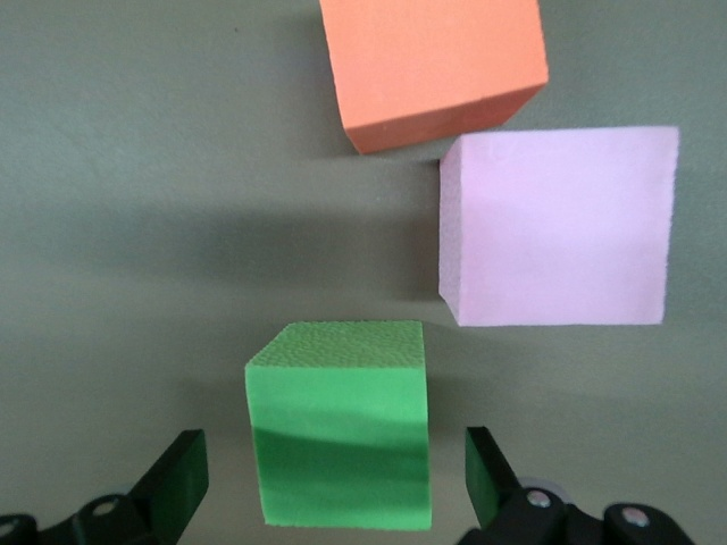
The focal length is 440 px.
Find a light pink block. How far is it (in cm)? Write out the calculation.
Position in the image: (557, 227)
Edge pixels: (557, 130), (560, 325)
Apparent size = sqrt((560 - 557)^2 + (325 - 130)^2) = 195 px
Physical size: about 5.9 cm
Distance = focal length * physical size / apparent size = 440 * 5.9 / 195 = 13.3 cm
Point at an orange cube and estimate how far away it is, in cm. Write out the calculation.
Position in the image: (431, 64)
Edge pixels: (334, 78), (544, 47)
Apparent size = sqrt((544 - 334)^2 + (78 - 47)^2) = 212 px
Physical size: about 6.1 cm
Distance = focal length * physical size / apparent size = 440 * 6.1 / 212 = 12.7 cm
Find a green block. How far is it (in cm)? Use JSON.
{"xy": [341, 438], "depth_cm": 13.9}
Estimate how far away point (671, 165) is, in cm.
12.7
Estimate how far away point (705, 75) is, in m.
0.173
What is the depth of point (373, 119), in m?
0.133
